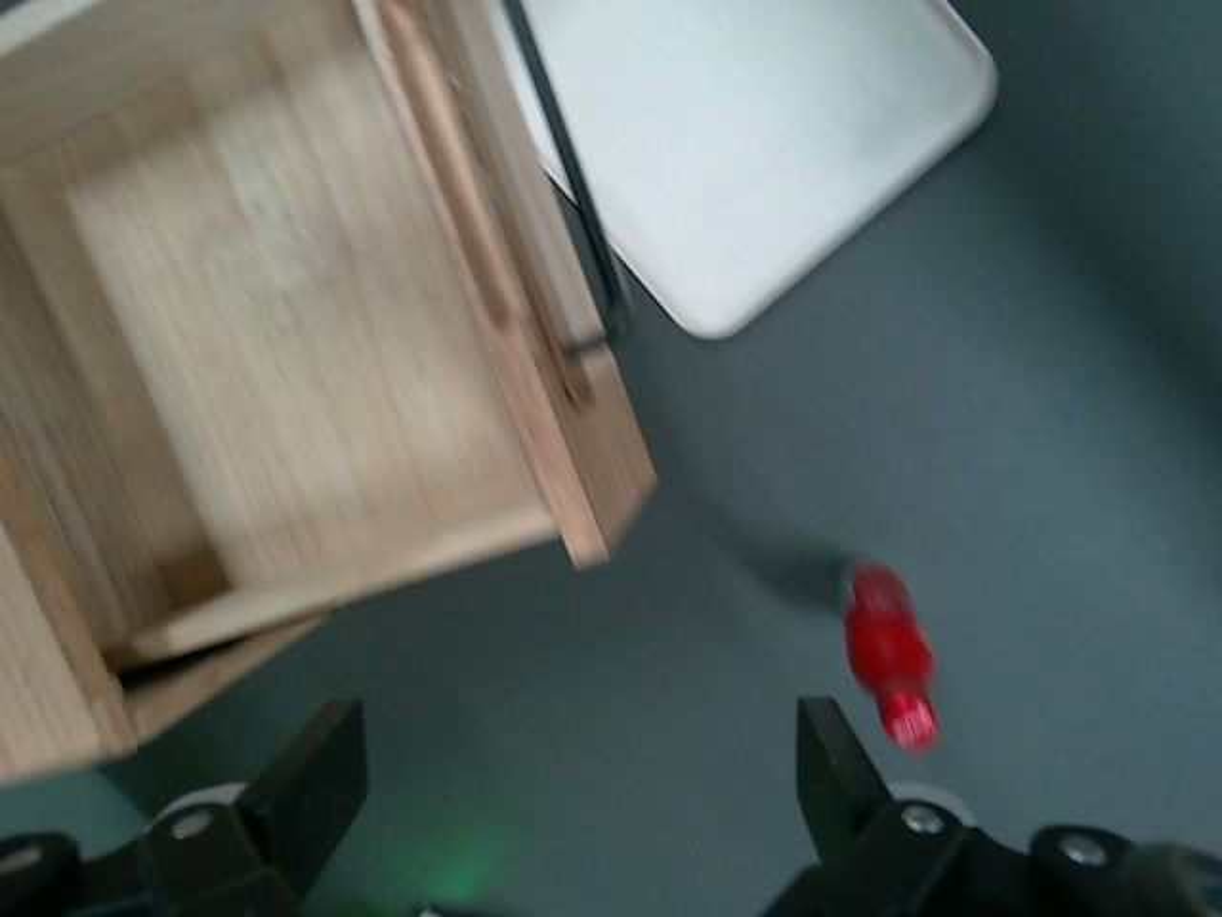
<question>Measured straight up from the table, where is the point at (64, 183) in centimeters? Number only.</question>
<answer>25.2</answer>
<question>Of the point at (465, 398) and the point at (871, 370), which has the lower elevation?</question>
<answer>point at (871, 370)</answer>
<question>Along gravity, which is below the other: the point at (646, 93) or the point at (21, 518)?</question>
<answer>point at (646, 93)</answer>
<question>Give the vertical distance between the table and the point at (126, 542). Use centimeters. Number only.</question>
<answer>27.1</answer>
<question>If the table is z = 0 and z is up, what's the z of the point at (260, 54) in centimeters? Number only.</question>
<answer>24.9</answer>
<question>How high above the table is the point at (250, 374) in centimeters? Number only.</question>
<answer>25.3</answer>
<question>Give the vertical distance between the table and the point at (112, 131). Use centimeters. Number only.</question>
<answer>24.7</answer>
